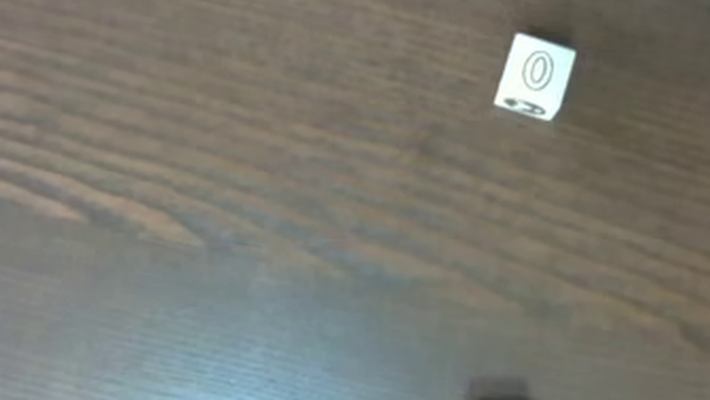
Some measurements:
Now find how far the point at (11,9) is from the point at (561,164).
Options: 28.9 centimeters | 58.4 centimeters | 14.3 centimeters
28.9 centimeters
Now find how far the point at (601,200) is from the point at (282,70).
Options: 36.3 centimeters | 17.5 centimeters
17.5 centimeters
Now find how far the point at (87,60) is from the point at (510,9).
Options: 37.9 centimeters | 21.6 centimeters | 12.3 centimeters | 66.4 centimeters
21.6 centimeters
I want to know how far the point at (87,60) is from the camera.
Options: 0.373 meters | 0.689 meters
0.373 meters
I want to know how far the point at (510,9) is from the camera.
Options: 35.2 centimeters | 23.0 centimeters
35.2 centimeters
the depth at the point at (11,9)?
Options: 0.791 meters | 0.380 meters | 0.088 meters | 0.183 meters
0.380 meters
